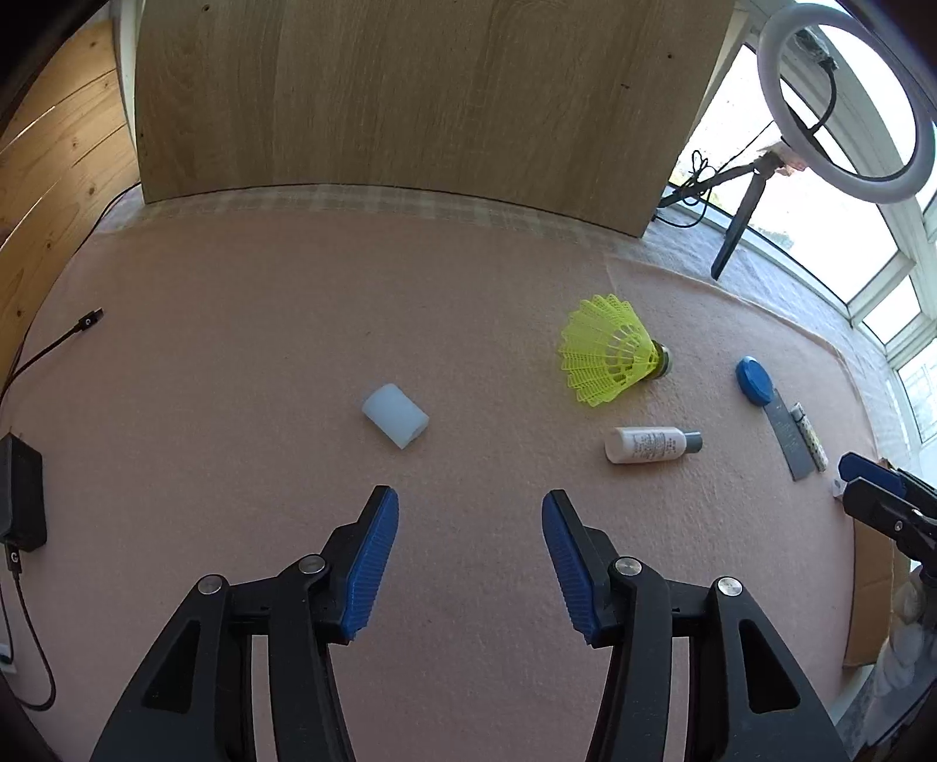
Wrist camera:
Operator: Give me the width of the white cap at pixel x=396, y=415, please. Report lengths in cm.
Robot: 2.1 centimeters
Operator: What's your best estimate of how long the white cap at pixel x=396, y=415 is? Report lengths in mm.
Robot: 31 millimeters
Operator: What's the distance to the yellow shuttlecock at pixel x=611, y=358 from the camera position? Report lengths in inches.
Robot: 7.3 inches
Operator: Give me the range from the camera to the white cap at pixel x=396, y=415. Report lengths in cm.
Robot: 17.2 centimeters
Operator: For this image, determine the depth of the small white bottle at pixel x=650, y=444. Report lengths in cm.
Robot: 18.7 centimeters
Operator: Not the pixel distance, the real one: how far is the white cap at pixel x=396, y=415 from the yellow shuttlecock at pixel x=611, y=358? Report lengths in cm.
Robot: 11.8 centimeters
